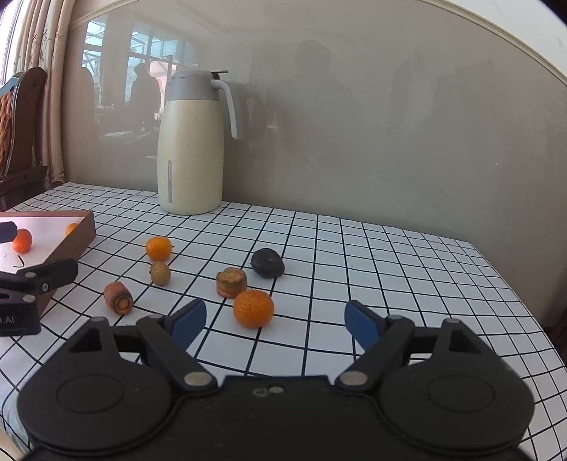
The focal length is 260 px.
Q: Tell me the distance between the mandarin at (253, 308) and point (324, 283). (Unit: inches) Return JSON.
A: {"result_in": 5}
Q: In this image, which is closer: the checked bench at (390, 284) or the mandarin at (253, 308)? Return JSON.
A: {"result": "mandarin"}
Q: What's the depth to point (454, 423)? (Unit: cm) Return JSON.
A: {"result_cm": 4}
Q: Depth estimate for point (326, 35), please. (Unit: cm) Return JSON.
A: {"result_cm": 42}
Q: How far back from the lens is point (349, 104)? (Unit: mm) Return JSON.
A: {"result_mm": 478}
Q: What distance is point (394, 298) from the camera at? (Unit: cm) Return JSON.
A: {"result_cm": 32}
